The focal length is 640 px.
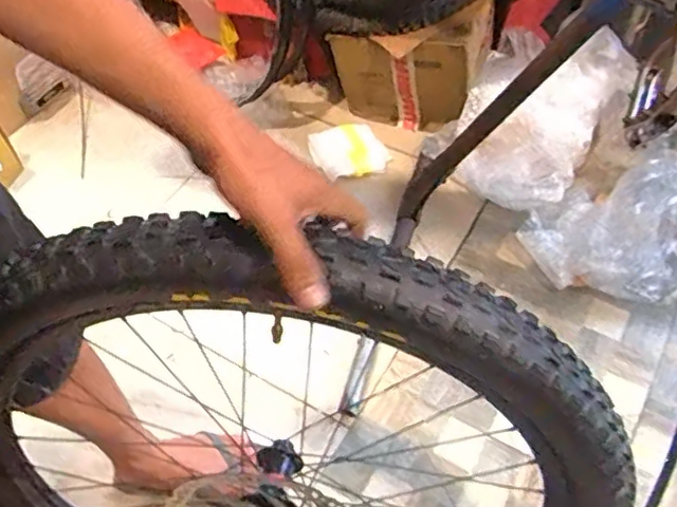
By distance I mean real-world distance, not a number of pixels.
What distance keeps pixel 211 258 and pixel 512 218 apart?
931mm

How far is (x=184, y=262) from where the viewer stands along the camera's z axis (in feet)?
1.459

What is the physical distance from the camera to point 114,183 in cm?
154.3

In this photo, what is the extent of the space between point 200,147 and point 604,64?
46.75 inches

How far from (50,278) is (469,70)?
1.045 m

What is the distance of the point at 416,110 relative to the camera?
4.676 ft

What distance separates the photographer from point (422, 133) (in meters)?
1.427

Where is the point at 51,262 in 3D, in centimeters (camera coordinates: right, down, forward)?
(-21.0, 0.7, 47.3)

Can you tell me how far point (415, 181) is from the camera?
4.631 ft

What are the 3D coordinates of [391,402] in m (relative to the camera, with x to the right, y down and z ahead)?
(0.092, 0.258, 1.099)

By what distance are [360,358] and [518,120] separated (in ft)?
2.003

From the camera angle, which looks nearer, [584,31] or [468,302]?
[468,302]

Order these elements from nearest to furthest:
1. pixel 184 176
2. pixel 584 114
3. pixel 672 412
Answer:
1. pixel 672 412
2. pixel 584 114
3. pixel 184 176

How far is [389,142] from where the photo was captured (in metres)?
1.438

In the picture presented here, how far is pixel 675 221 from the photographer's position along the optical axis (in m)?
1.119

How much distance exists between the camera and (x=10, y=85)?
1.459 meters

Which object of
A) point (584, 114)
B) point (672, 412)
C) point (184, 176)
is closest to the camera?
point (672, 412)

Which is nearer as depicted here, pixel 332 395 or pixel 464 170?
pixel 332 395

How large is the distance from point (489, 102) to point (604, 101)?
23.4 cm

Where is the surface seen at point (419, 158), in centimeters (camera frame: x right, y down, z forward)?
(17.9, -20.9, 140.6)

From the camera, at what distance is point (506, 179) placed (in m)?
1.289

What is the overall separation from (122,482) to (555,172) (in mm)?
979
